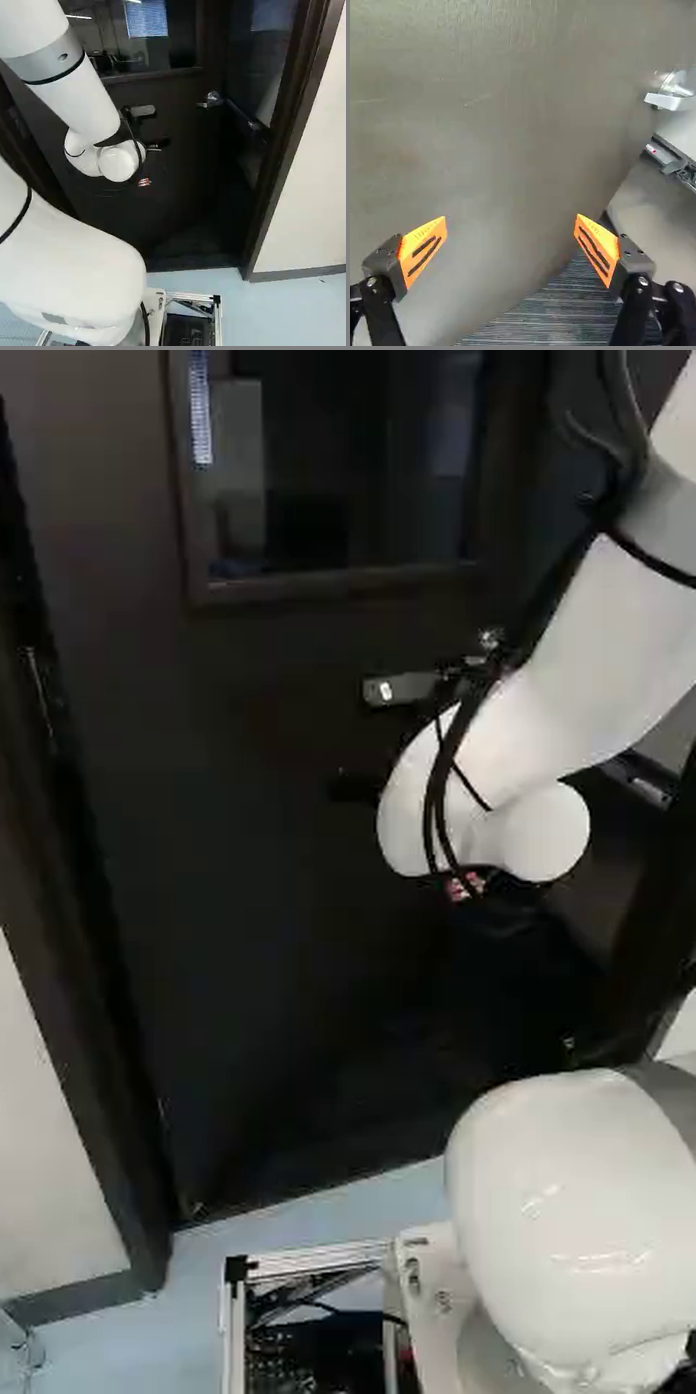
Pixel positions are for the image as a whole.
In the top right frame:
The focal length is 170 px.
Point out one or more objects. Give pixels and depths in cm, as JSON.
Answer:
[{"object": "handle", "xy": [674, 102], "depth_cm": 33.1}]

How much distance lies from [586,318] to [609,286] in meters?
1.036

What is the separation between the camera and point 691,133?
2.684 feet

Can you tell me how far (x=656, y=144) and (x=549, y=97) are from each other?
99.6 centimetres

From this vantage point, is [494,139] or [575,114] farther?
[575,114]

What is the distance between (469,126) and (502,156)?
0.227 feet

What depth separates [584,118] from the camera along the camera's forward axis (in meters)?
0.298

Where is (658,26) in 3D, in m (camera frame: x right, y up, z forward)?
(0.199, 0.216, 0.271)

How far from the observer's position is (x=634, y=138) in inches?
17.65

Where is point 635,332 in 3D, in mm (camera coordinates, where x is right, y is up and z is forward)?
(52, -75, 80)

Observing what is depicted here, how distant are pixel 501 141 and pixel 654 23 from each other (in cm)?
27.9

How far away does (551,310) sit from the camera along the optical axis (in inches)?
34.51

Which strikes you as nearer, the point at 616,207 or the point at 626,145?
the point at 626,145

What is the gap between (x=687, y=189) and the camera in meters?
0.945

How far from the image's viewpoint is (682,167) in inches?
30.07

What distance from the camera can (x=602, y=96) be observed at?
0.955ft

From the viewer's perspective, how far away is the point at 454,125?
0.186 m

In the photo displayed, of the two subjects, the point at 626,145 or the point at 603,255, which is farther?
the point at 626,145
